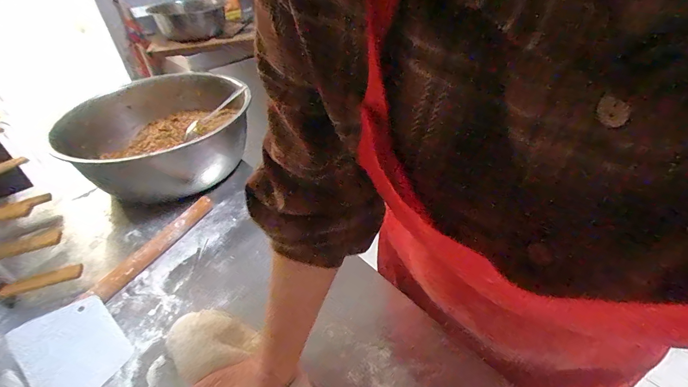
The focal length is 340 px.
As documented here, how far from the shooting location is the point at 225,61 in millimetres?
1269

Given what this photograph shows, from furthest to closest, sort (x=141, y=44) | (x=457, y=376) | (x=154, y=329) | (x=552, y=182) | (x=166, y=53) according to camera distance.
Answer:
(x=141, y=44)
(x=166, y=53)
(x=154, y=329)
(x=457, y=376)
(x=552, y=182)

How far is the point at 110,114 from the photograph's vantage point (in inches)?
28.86

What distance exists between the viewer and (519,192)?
0.545ft

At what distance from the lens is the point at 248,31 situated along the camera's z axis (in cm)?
141.7

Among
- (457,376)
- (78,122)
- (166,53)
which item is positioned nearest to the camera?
(457,376)

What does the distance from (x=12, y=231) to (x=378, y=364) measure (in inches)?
24.71

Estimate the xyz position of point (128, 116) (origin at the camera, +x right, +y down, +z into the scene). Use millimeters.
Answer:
(-498, -178, 795)

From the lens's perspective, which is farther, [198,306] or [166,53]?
[166,53]

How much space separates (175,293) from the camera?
0.49 meters

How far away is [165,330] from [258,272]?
13.9 centimetres

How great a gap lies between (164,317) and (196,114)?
45.2cm

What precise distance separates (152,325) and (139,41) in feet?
4.95

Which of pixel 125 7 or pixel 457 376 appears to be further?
pixel 125 7

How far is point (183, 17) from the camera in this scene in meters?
1.34

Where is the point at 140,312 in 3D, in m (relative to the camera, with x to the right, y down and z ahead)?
(-0.277, 0.161, 0.468)

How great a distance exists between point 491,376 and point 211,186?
56.5 cm

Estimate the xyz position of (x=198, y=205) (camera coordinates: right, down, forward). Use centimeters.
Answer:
(-25.5, 2.1, 60.2)

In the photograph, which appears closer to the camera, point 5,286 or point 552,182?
point 552,182

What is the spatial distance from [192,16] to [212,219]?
3.795ft

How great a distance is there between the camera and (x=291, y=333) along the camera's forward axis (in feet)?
1.12

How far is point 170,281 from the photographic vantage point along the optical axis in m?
0.50

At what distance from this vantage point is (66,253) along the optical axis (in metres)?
0.56
